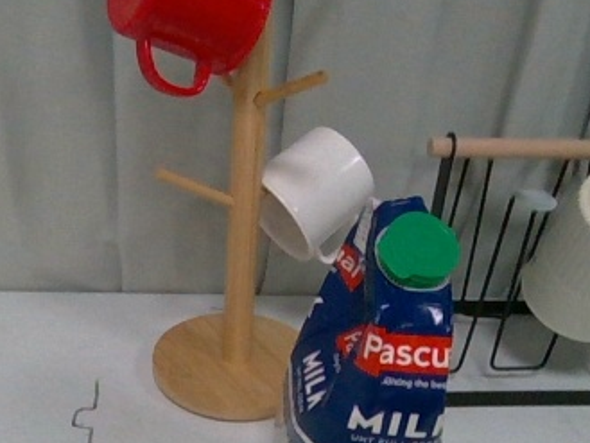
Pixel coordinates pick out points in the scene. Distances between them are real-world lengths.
Input: Between point (524, 52) and point (307, 70), what's the distance?
Output: About 157 millimeters.
Input: Between point (196, 221) and point (171, 404), which is further from where the shot was taken?
Output: Point (196, 221) is more distant.
Input: Judging from the image, how far is point (208, 296) from point (440, 174)?
Output: Somewhere around 234 millimeters.
Input: From the viewpoint of this shot, is point (307, 70) under 830 millimeters away?
Output: Yes.
Input: Estimate depth: point (524, 52).
Output: Approximately 552 millimeters.
Input: What is the depth value of point (208, 296)?
Output: Close to 634 millimeters.
